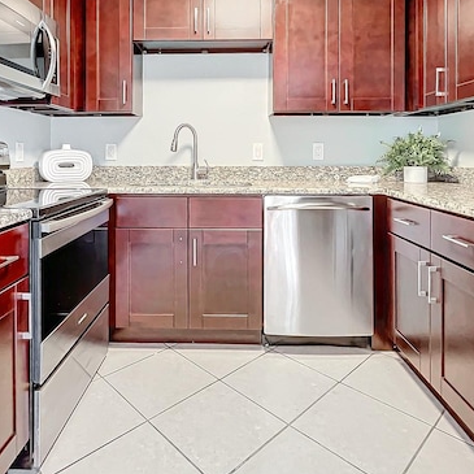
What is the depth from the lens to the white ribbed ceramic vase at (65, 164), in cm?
260.9
